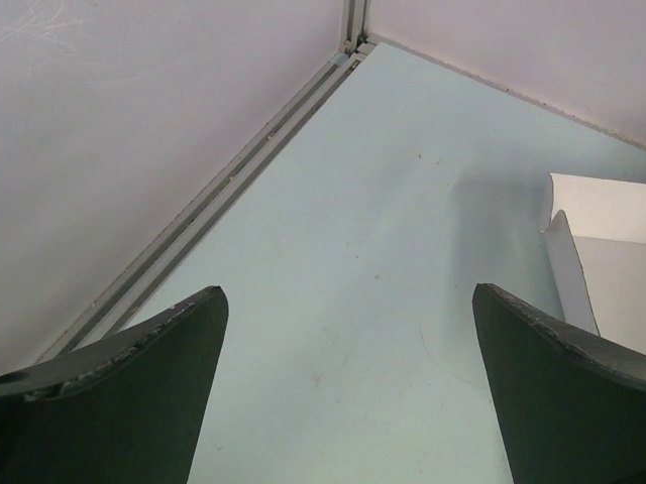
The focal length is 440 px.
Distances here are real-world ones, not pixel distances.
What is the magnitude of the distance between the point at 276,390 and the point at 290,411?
21 mm

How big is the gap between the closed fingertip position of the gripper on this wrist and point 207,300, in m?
0.046

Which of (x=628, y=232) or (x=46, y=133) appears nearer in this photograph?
(x=46, y=133)

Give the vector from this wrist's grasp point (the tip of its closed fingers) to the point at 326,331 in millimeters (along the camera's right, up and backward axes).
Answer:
(-5, -61, -244)

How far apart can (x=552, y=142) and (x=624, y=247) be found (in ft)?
0.569

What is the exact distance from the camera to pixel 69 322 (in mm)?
431

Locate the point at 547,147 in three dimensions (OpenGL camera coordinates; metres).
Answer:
(0.283, 0.119, -0.527)

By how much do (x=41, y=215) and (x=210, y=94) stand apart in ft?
0.653

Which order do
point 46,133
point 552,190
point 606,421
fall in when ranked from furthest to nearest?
point 552,190, point 46,133, point 606,421

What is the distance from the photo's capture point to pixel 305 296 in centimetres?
41.0

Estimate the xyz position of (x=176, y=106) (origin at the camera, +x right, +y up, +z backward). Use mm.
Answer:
(-140, 131, -427)

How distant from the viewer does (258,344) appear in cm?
38.6

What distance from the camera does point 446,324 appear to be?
40.0cm

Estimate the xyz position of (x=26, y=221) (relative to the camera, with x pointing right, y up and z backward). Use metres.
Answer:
(-0.226, 0.016, -0.346)

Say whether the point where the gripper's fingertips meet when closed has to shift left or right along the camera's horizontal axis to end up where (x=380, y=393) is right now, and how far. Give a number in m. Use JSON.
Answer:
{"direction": "right", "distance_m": 0.040}

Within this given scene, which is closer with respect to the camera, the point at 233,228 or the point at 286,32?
the point at 233,228

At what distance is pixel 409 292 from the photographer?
0.416 m

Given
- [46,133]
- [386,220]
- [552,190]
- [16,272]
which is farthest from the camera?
[386,220]

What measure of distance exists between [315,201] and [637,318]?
13.05 inches

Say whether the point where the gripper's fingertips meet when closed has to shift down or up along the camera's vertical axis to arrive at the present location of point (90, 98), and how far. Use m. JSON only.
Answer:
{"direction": "up", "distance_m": 0.130}

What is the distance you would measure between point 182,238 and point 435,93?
37.1 centimetres

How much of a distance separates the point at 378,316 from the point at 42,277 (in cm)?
29.1

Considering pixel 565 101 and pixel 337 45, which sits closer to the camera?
pixel 565 101

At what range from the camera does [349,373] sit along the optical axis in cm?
37.4

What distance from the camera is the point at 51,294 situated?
399 mm

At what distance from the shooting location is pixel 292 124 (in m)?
0.576

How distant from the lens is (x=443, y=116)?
21.56 inches
